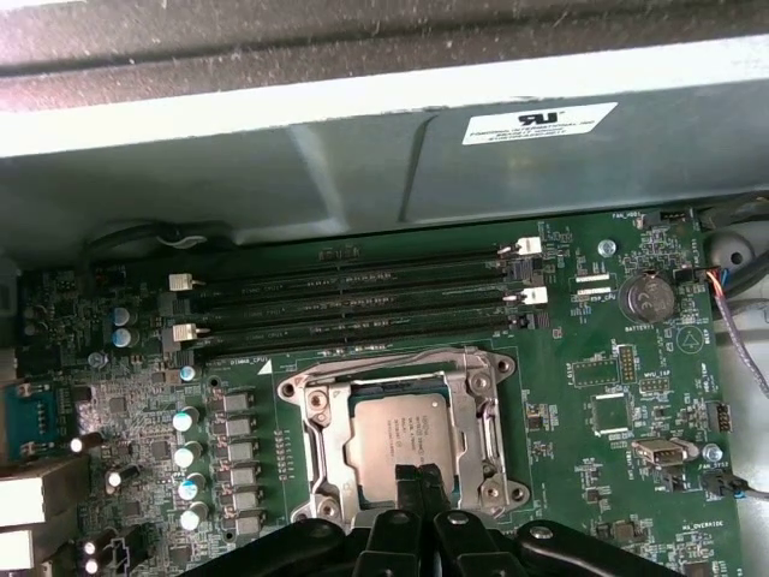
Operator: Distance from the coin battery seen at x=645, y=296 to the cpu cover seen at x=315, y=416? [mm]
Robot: 151 millimeters
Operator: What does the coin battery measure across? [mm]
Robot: 23 millimeters
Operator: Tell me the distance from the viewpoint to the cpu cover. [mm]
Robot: 202 millimeters
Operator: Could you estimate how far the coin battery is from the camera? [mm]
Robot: 204 millimeters
